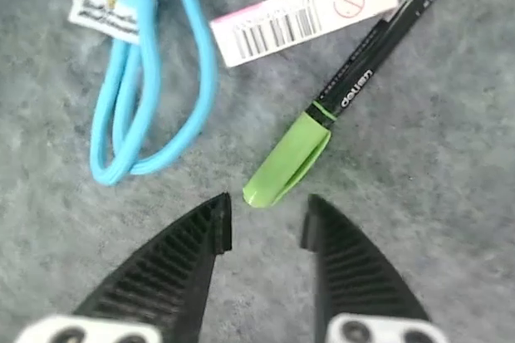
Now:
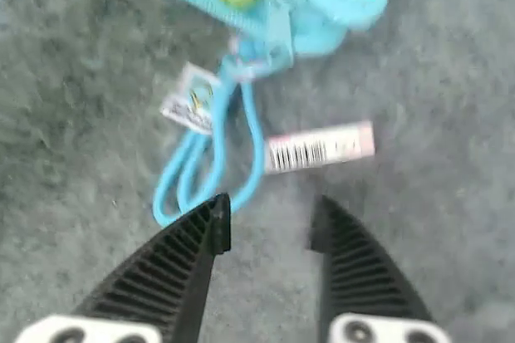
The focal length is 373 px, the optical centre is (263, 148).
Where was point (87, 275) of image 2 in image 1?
[47, 234]
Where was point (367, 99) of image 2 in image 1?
out of view
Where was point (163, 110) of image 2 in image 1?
[70, 2]
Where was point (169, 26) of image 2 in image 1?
out of view
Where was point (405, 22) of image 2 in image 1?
out of view
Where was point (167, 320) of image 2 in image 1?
on the gripper
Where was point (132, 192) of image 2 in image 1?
[66, 125]
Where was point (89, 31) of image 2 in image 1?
out of view
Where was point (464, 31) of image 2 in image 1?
out of view
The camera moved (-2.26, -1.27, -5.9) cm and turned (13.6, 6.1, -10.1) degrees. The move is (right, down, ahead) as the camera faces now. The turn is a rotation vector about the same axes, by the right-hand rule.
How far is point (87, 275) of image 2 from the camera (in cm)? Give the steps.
Same point in image 1: (47, 234)
Lens distortion: small
Without the rotation = (47, 234) rotated by (-13.6, -6.1, 10.1) degrees = (-53, 294)
Disparity in x = -53 - 87 = -140 px
Pixels from centre = -53 - 263 = -316 px
Depth = (focal length * move right - pixels from centre * move ahead) / disparity = (373 * (-2.26) - (-316) * (-5.9)) / (-140) = (-842.98 - 1864.4) / (-140) = -2707.38 / (-140) = 19.3 cm
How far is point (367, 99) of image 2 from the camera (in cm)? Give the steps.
Same point in image 1: out of view, so can't triangulate
Estimated depth ~ 20.1 cm
